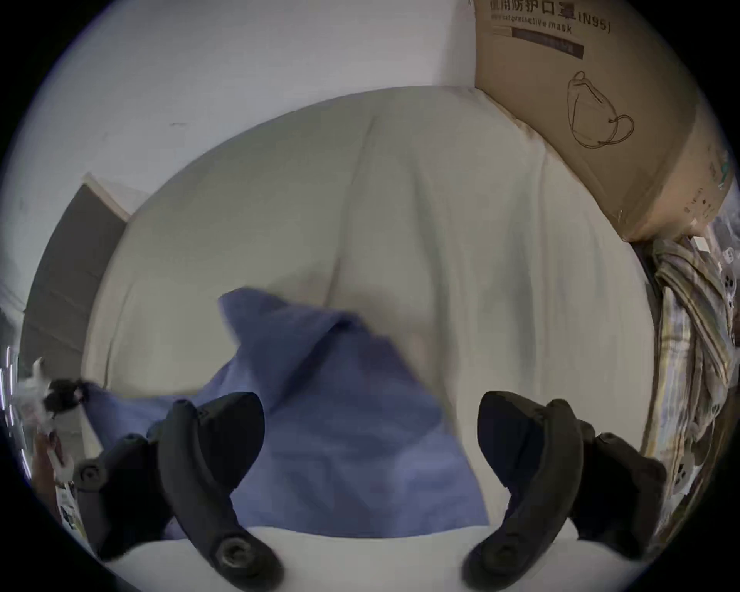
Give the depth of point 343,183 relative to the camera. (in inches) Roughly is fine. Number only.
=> 10
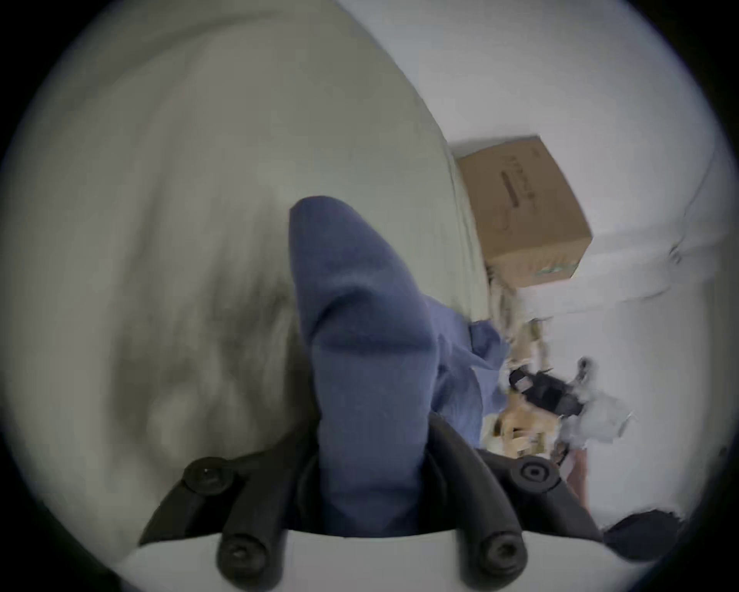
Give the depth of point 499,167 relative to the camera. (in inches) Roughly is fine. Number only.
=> 32
